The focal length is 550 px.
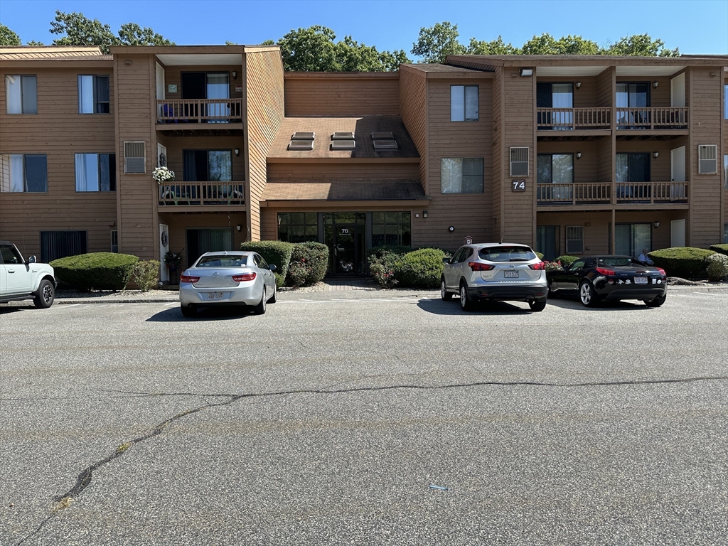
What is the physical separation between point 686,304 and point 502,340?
7650 millimetres

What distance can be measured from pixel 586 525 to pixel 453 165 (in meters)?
21.1

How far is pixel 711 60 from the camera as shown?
22.5m

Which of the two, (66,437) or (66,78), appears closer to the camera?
(66,437)

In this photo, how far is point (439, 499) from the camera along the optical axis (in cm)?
342

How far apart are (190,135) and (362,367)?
1799cm

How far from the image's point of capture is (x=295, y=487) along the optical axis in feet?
11.8

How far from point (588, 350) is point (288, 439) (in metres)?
5.14

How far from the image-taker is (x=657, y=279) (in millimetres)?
12969

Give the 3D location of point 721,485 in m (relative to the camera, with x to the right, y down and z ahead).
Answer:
(2.30, 1.37, 3.55)

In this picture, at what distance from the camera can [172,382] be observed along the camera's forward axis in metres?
6.29

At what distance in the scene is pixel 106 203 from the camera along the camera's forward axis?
865 inches

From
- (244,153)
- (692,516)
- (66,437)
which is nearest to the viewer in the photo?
(692,516)

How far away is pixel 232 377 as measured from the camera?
6.51 meters

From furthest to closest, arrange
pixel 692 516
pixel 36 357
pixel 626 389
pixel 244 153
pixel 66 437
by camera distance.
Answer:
1. pixel 244 153
2. pixel 36 357
3. pixel 626 389
4. pixel 66 437
5. pixel 692 516

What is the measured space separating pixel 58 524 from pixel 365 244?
20.6 m

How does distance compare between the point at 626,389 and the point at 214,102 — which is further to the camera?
the point at 214,102

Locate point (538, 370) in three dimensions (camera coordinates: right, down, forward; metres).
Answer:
(2.12, 1.19, 6.70)

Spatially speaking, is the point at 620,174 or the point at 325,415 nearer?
the point at 325,415

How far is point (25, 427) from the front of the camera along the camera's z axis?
4.78m

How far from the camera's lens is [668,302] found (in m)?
14.4

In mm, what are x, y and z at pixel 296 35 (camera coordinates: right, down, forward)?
(-5358, -18767, 43625)

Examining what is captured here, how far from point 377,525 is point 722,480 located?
2.33m
